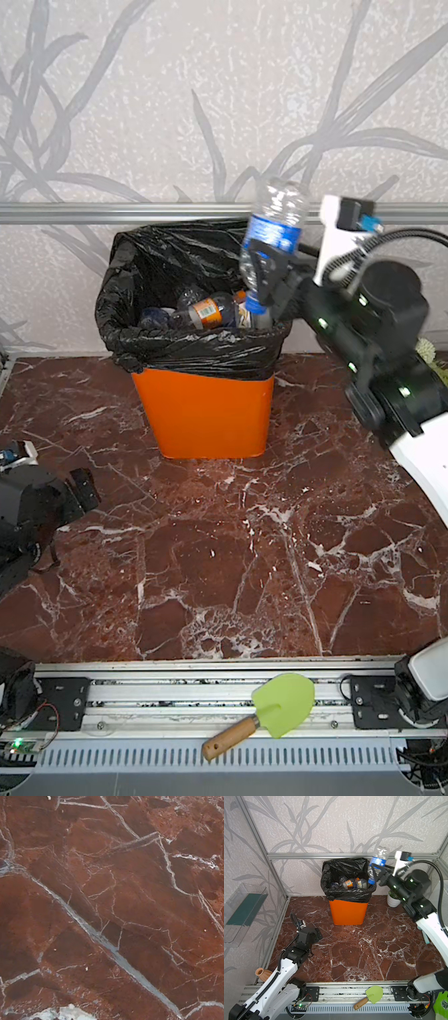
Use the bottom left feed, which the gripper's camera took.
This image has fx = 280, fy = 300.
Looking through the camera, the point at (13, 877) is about 294mm away.
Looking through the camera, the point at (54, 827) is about 314mm away.
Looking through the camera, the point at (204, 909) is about 283mm away.
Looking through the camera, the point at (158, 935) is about 274mm away.
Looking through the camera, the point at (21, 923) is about 279mm away.
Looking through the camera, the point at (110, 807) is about 325mm away.
